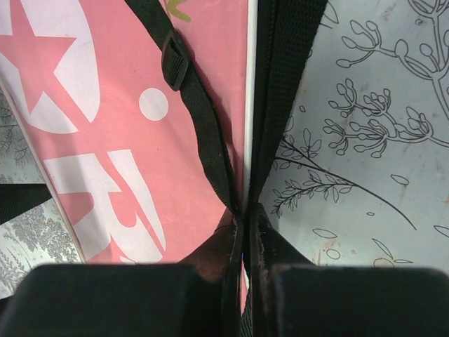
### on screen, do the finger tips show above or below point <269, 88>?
Below.

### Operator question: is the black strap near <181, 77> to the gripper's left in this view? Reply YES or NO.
YES.

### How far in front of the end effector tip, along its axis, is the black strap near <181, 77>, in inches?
1.6 in.

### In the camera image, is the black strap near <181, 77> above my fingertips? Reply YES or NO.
YES.

